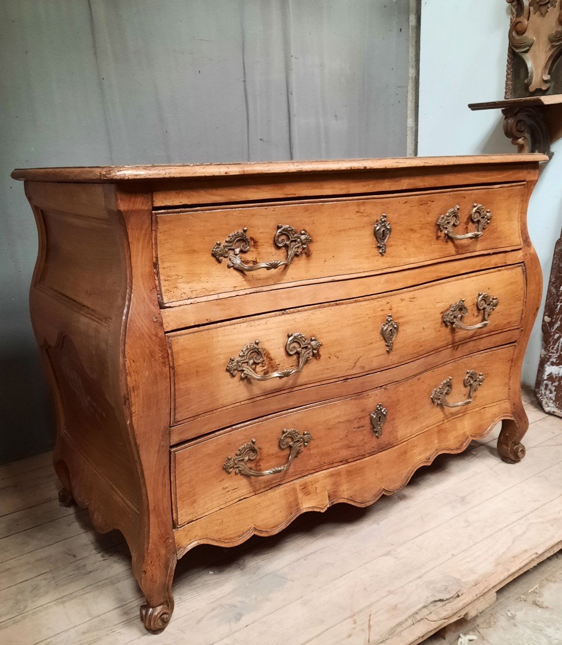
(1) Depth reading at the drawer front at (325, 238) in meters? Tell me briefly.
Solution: Depth: 1.83 m.
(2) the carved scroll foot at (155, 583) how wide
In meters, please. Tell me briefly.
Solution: Approximately 0.07 m.
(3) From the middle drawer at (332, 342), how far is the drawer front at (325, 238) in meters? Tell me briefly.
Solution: approx 0.23 m
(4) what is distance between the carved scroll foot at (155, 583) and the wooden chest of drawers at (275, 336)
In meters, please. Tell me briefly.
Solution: Approximately 0.56 m.
